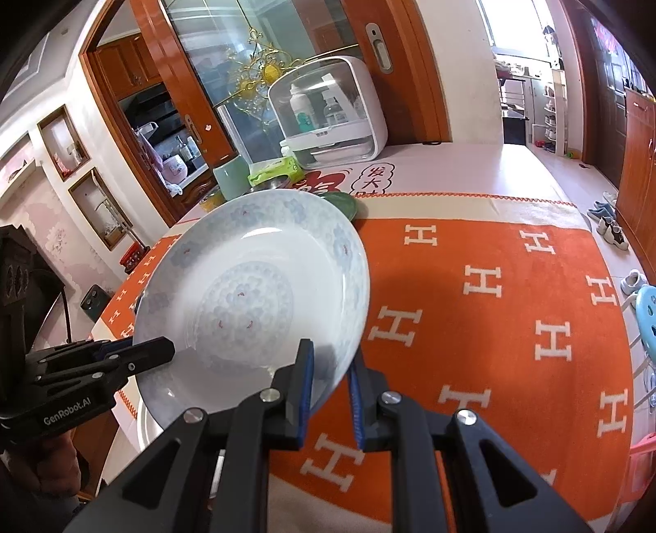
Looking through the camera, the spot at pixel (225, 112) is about 66 centimetres away.
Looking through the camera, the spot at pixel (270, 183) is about 51 centimetres away.
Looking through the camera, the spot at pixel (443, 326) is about 23 centimetres away.
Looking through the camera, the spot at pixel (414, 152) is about 55 centimetres away.
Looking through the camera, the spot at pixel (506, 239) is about 27 centimetres away.
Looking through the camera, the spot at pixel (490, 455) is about 5 centimetres away.
